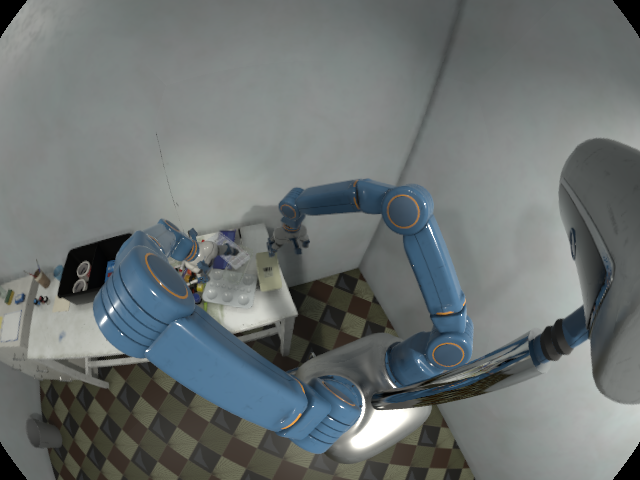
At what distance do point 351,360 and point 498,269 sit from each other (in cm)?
79.5

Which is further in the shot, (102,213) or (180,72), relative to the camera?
(102,213)

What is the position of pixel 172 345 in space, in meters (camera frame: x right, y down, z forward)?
(-0.145, 0.104, 0.175)

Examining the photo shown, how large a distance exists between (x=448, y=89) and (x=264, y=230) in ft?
3.815

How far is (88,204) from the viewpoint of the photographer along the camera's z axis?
0.600 metres

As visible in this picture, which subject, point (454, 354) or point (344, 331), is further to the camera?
point (344, 331)

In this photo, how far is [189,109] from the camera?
59.7cm

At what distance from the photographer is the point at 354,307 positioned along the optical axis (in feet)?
5.713

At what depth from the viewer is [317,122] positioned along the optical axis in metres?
0.847

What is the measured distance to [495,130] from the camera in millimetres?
677

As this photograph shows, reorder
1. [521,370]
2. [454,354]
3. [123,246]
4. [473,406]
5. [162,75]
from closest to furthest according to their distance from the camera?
[521,370] < [123,246] < [454,354] < [162,75] < [473,406]

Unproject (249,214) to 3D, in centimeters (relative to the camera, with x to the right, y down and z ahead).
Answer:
(-34.3, -12.4, 107.1)

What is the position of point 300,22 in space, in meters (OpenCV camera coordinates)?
(-0.064, -0.716, 0.507)

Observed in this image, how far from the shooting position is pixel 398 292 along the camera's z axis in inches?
60.76

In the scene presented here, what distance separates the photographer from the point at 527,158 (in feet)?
1.911

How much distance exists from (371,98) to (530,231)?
34.26 inches

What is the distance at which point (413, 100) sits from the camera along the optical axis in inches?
35.72

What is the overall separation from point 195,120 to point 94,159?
1.439 feet

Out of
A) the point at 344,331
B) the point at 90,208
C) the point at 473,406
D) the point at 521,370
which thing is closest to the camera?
the point at 521,370

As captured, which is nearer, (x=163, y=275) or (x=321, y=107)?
(x=163, y=275)

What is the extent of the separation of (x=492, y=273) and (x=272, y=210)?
3.659 ft

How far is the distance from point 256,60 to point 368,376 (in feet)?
3.300

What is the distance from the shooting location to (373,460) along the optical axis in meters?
0.955
